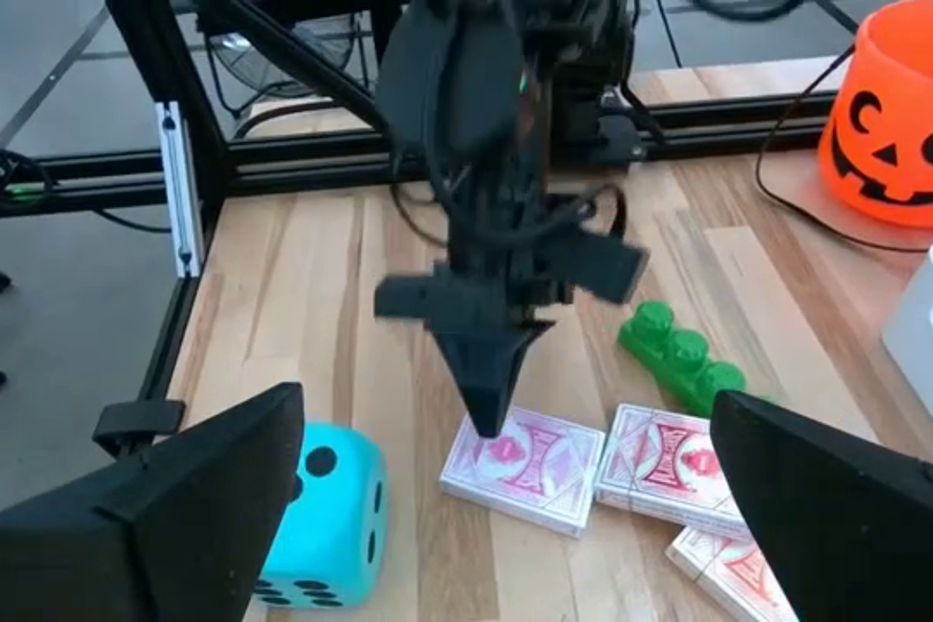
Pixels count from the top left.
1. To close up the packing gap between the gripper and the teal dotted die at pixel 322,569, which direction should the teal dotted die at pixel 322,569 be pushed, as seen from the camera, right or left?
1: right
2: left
1
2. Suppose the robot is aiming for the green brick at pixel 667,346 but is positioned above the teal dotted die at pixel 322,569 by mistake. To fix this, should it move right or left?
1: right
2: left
1
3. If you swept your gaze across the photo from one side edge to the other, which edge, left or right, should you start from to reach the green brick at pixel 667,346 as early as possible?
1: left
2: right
2
